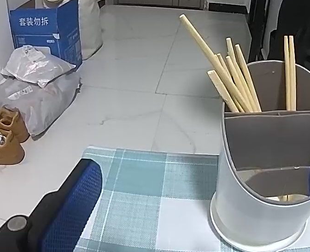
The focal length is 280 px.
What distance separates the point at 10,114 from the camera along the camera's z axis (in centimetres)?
100.6

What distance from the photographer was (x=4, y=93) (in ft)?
3.620

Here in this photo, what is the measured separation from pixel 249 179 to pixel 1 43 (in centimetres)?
131.9

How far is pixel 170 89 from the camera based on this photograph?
1353 millimetres

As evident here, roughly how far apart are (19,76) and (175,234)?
1.116 meters

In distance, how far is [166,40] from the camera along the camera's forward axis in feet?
6.002

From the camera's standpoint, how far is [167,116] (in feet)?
3.885

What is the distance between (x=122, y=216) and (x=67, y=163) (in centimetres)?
69.9

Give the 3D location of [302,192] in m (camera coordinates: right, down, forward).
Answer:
(0.129, 0.064, 0.225)

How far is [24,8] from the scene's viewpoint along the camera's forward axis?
4.185 feet

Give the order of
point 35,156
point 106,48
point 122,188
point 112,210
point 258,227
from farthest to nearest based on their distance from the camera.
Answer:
1. point 106,48
2. point 35,156
3. point 122,188
4. point 112,210
5. point 258,227

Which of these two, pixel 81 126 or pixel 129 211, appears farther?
pixel 81 126

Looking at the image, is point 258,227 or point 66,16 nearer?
point 258,227

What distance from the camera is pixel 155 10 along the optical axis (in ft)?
7.842

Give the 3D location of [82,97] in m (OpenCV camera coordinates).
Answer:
(-0.338, -0.126, 1.298)

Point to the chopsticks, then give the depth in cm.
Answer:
(241, 77), 24.5 cm

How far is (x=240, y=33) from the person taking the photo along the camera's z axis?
1958 mm

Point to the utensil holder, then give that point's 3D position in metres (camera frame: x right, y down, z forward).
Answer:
[264,190], at (0.093, 0.058, 0.230)

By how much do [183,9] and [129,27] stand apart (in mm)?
689
